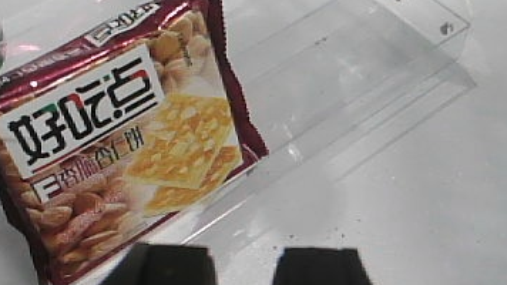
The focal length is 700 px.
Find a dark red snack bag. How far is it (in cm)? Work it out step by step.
Location: (106, 136)
Endpoints: (0, 199), (228, 64)
Size in pixels = √((228 - 0)² + (199 - 64)²) = 265 px
Real size ≈ 13.3 cm
Depth = focal length × real size / size in pixels = 700 × 13.3 / 265 = 35.1 cm
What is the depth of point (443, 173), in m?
0.433
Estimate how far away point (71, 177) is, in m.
0.336
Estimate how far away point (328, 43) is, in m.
0.503
